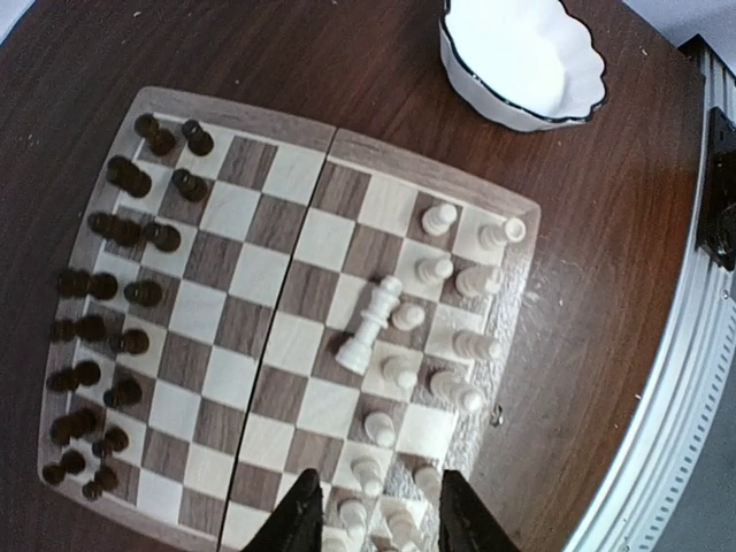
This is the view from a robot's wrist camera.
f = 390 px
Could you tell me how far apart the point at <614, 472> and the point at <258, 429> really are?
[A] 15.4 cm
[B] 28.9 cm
B

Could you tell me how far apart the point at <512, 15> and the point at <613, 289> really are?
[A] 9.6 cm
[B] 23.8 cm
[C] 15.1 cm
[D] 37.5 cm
B

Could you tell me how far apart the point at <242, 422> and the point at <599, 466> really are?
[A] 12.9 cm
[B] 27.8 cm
B

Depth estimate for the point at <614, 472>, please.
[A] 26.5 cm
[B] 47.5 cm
A

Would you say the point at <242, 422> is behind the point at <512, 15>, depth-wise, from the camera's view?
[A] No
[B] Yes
A

